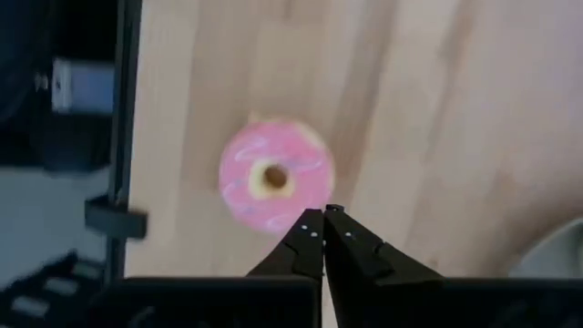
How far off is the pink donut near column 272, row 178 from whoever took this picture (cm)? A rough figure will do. around 22 centimeters
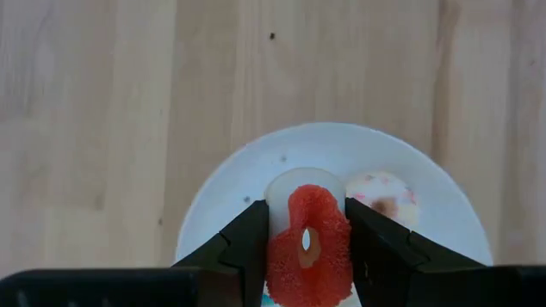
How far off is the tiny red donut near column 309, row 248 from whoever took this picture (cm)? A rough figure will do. around 9 centimeters
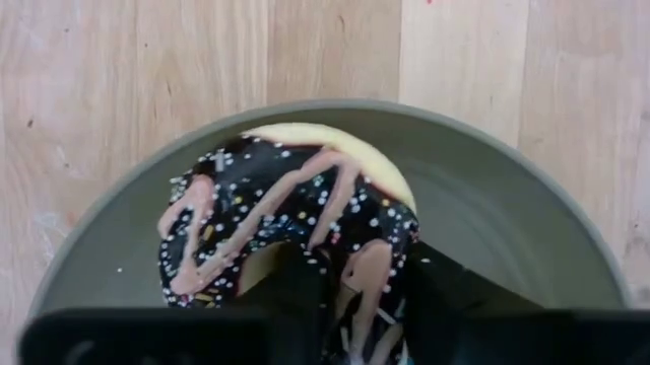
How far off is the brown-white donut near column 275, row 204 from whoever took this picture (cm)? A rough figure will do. around 8 centimeters
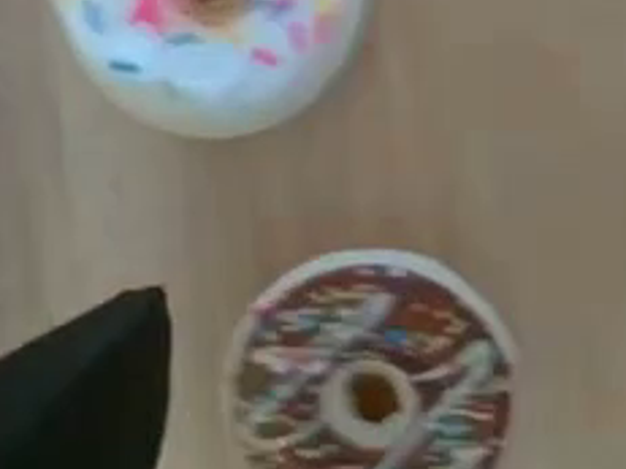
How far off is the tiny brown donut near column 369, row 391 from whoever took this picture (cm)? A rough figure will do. around 15 centimeters
